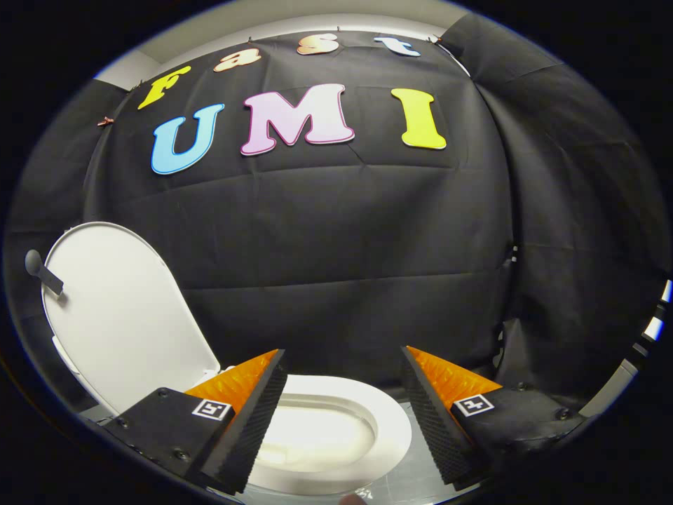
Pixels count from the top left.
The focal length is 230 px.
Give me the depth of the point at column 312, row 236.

65.5 centimeters

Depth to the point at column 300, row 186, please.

64.4 centimeters

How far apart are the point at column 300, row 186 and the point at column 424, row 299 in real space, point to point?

54.6 centimeters

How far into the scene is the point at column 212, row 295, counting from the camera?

65.8 centimeters

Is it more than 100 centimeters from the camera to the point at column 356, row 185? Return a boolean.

false

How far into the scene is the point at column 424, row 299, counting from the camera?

67.4 centimeters

